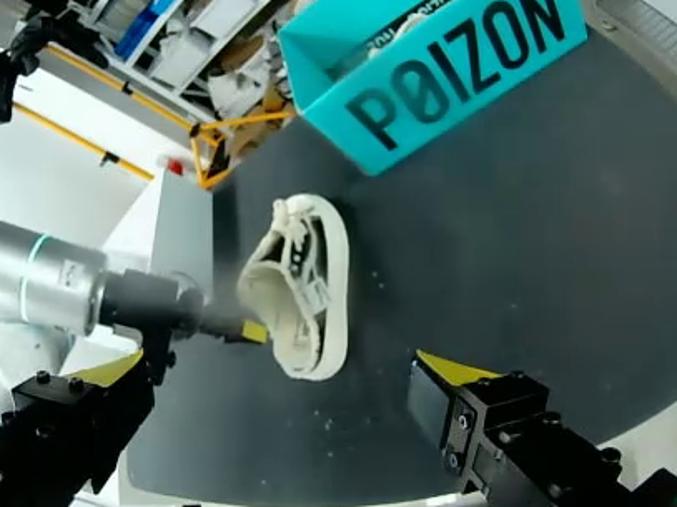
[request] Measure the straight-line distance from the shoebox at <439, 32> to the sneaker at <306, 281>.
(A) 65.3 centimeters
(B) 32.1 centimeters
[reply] (B) 32.1 centimeters
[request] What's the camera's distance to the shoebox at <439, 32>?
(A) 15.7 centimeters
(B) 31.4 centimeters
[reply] (B) 31.4 centimeters
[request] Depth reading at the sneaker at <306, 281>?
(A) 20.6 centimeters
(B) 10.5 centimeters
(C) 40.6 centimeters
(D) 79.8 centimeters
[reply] (C) 40.6 centimeters
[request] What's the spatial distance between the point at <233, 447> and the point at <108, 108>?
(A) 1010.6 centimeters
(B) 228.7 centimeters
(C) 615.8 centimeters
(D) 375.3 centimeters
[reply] (B) 228.7 centimeters
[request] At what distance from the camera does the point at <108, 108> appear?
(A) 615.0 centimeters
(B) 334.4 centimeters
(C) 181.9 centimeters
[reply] (C) 181.9 centimeters
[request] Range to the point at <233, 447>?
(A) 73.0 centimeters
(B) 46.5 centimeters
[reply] (B) 46.5 centimeters
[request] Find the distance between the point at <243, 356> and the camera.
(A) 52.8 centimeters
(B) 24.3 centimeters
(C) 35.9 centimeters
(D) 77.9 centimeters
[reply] (A) 52.8 centimeters
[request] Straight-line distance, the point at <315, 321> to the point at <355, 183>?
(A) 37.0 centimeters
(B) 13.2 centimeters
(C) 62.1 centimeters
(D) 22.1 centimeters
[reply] (D) 22.1 centimeters
